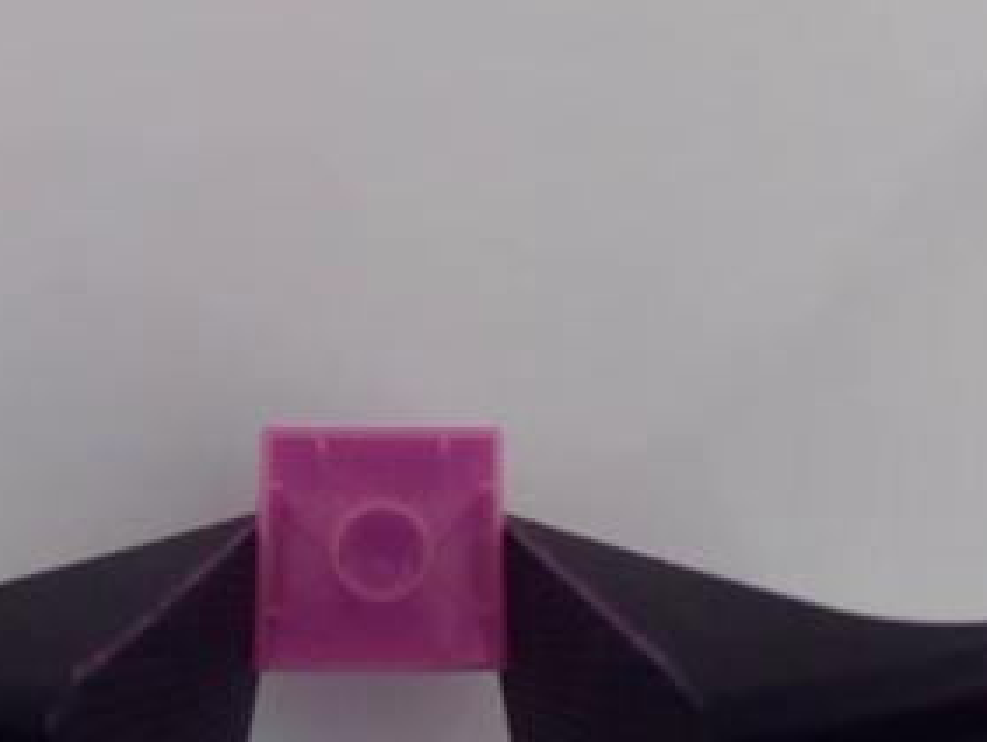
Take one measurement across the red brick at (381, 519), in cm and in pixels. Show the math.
Actual span ≈ 3.1 cm
Endpoints: (381, 428), (381, 670)
Apparent span = 670 - 428 = 242 px
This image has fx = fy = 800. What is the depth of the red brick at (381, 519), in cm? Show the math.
Distance from the camera = focal length · actual span / apparent span = 800 · 3.1 / 242 = 10.2 cm
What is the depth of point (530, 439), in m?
0.129
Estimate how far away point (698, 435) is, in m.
0.130
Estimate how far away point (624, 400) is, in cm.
13.2
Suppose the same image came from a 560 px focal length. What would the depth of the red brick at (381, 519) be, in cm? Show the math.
Distance from the camera = focal length · actual span / apparent span = 560 · 3.1 / 242 = 7.2 cm
